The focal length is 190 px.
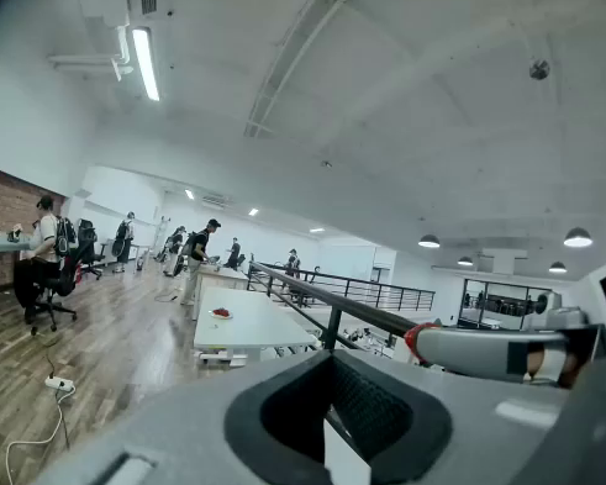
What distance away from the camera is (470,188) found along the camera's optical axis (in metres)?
3.279

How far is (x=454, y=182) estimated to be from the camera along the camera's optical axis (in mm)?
3340

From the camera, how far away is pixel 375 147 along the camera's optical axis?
10.865ft

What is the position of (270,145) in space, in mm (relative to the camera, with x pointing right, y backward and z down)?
(-691, -3690, -2008)

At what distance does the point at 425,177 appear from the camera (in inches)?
141.07

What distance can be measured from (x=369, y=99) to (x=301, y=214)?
8.368ft

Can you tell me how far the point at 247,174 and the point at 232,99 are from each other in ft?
4.508

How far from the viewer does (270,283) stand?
231.3cm

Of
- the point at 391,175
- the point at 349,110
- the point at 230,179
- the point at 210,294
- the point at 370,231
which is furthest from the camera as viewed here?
the point at 370,231

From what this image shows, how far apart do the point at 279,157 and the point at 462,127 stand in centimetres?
343.1

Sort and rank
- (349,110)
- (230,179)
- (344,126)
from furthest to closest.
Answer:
(230,179)
(344,126)
(349,110)

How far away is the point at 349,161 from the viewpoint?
153.11 inches

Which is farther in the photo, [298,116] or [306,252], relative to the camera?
[306,252]

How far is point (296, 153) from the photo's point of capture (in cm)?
389.4

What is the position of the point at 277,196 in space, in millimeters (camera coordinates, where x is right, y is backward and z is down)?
(-543, -3869, -947)

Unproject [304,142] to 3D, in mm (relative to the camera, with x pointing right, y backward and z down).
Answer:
(-15, -3632, -2045)

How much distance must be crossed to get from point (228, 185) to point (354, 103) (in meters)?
2.599

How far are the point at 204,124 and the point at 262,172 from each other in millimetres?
1482

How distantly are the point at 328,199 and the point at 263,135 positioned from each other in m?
1.975

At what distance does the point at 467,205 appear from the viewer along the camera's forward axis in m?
3.841

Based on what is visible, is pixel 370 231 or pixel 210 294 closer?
pixel 210 294

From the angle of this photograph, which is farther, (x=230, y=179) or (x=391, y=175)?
(x=391, y=175)

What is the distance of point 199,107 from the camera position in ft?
9.265
